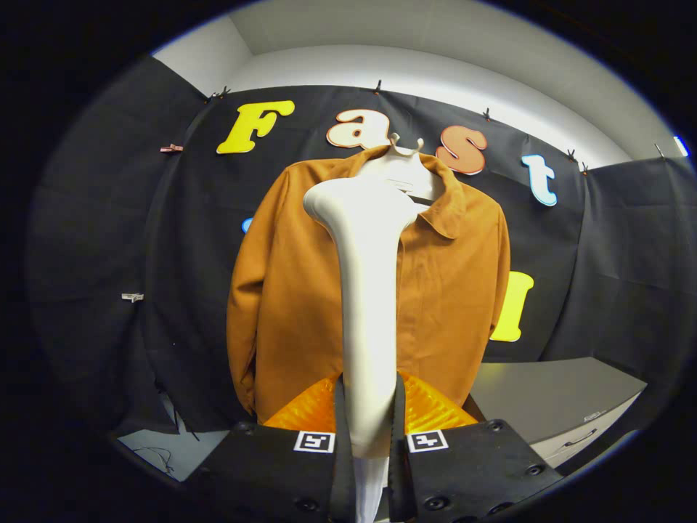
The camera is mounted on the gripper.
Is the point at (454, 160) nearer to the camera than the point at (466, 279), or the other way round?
the point at (466, 279)
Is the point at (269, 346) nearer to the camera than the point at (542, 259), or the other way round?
the point at (269, 346)
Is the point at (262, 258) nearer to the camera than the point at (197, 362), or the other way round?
the point at (262, 258)
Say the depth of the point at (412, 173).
about 0.358 meters
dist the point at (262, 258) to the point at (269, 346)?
about 0.148 meters
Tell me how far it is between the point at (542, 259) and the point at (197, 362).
about 1.450 meters
